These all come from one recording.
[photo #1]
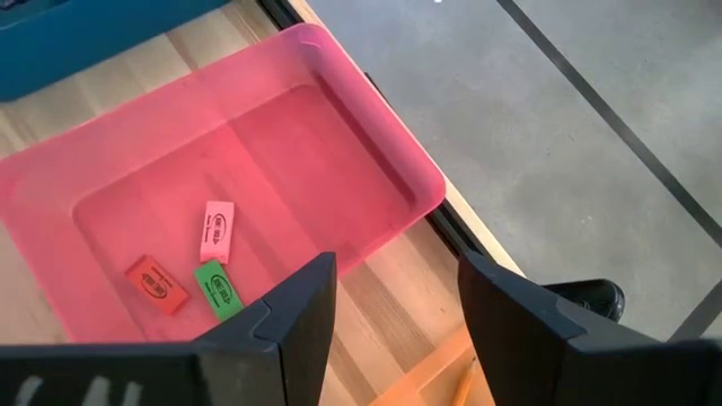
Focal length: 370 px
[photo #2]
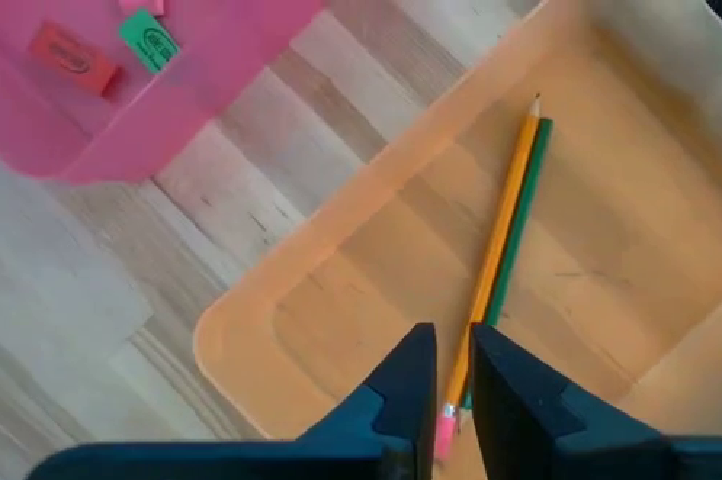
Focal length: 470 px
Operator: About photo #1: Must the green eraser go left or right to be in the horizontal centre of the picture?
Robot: right
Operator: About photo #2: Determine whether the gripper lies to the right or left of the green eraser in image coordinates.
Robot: right
